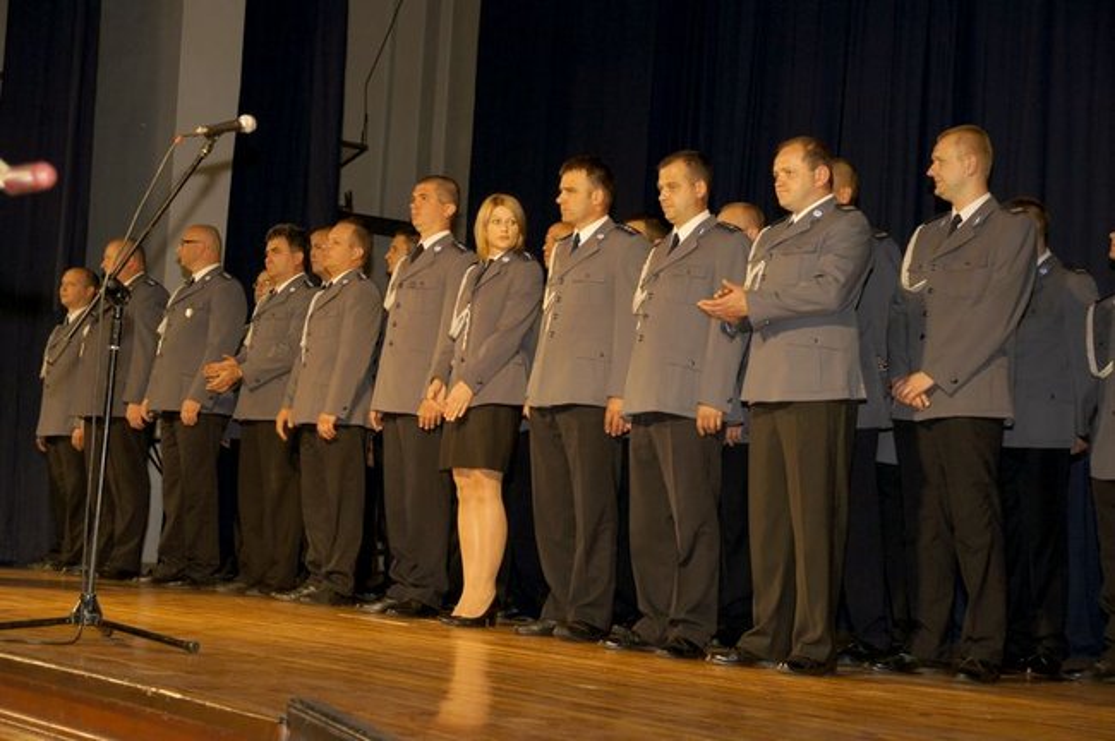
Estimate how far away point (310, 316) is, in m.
9.60
